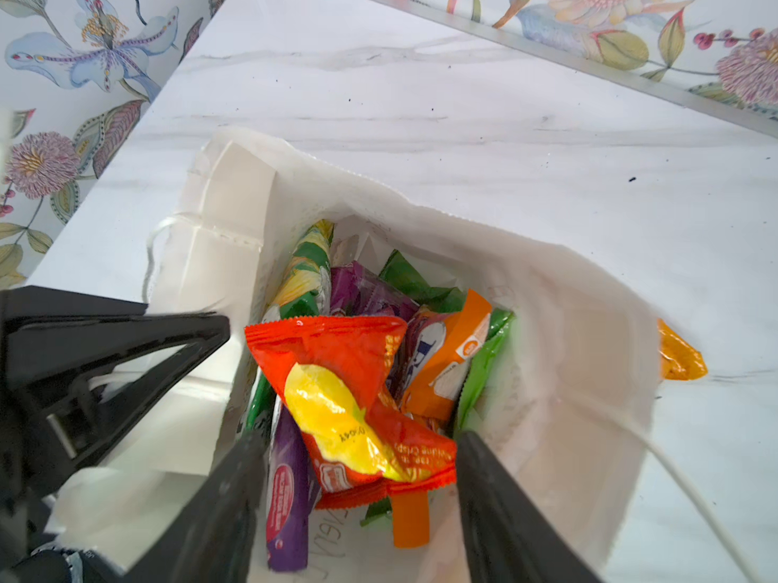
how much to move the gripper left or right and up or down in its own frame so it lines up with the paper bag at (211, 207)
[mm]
Left: 65 millimeters, then up: 28 millimeters.

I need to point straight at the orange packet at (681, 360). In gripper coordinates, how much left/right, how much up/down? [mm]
Right: 310 millimeters, then down: 151 millimeters.

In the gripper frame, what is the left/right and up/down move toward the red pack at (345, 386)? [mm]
Left: 3 millimeters, then down: 34 millimeters.

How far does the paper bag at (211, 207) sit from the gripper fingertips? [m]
Approx. 0.120 meters.

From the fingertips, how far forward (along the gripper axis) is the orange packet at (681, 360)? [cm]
Approx. 18.9 centimeters.

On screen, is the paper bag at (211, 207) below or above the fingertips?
Above.

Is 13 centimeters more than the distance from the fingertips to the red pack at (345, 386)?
Yes.

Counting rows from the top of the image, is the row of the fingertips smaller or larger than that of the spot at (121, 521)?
Smaller.

